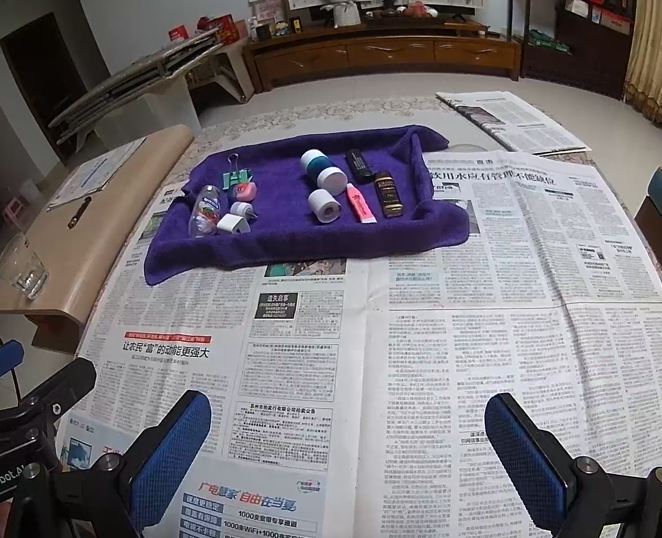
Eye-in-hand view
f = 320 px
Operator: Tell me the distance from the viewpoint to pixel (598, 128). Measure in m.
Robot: I'd say 1.257 metres.
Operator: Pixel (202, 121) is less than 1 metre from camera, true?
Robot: No.
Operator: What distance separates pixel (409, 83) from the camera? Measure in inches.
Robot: The camera is 67.4 inches from pixel (409, 83).
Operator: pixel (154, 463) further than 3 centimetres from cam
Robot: Yes.
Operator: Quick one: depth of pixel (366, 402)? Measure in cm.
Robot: Depth: 24.2 centimetres.
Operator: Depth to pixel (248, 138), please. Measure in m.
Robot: Roughly 0.585 metres.
